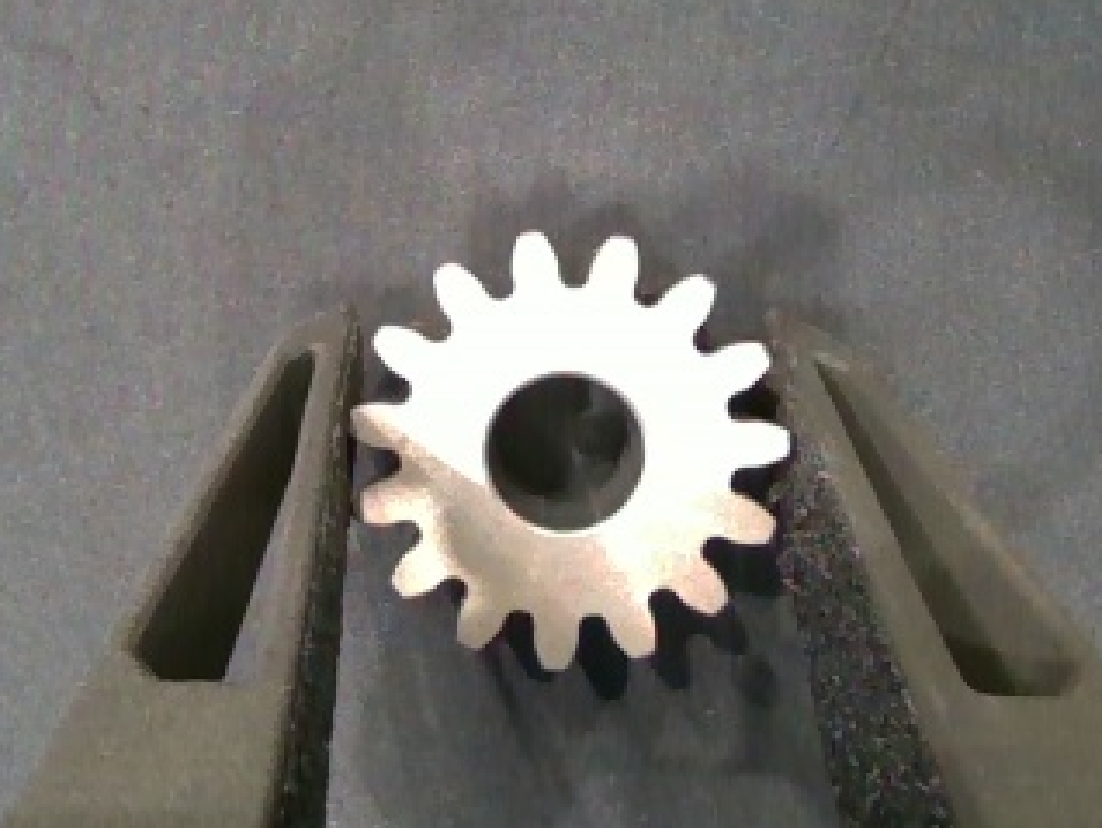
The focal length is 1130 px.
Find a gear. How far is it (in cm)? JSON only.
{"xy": [573, 528], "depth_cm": 11.7}
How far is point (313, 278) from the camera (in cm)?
13.0
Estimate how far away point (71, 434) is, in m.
0.134
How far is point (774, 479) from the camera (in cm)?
12.4
